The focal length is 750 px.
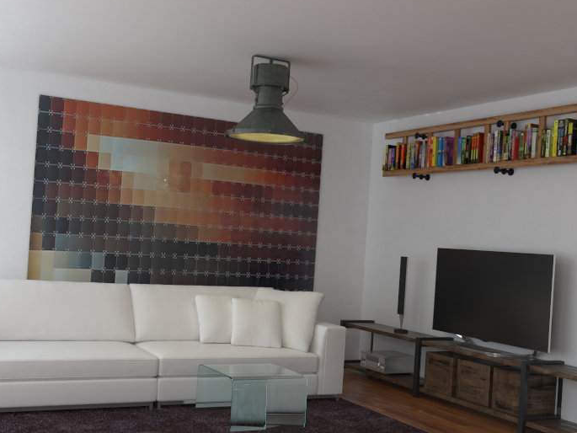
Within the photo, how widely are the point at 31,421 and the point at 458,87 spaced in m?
3.90

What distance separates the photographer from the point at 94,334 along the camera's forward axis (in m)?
5.43

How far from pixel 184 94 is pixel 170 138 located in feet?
1.40

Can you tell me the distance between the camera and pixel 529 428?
5347 millimetres

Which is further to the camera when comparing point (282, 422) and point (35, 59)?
point (35, 59)

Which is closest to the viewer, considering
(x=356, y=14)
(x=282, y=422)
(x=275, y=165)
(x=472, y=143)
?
(x=356, y=14)

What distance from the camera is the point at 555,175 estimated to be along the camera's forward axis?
5.72m

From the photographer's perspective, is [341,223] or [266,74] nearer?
[266,74]

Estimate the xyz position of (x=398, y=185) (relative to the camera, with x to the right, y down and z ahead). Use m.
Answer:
(1.06, -0.30, 7.34)

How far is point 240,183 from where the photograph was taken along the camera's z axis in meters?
7.01

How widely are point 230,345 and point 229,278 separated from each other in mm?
1306

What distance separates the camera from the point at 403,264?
6.78 m

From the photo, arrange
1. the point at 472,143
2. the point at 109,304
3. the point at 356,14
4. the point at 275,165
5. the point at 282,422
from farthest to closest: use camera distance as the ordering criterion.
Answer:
the point at 275,165
the point at 472,143
the point at 109,304
the point at 282,422
the point at 356,14

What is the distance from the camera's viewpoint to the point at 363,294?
25.3ft

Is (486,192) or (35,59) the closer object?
(35,59)

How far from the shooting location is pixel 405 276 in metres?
6.77

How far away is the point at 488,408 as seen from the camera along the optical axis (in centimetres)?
567

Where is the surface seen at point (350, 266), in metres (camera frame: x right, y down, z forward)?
(0.63, 0.51, 7.64)

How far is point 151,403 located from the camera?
16.8 ft

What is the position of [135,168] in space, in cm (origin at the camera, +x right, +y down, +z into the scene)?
(-135, -42, 650)

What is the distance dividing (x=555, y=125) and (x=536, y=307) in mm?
1325

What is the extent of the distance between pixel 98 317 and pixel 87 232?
106 centimetres

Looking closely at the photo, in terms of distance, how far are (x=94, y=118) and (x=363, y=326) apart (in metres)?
3.12
